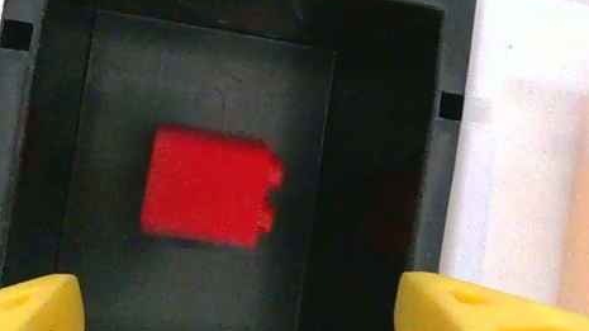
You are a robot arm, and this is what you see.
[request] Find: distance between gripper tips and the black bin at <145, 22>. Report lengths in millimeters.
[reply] Around 128 millimeters to the black bin at <145, 22>.
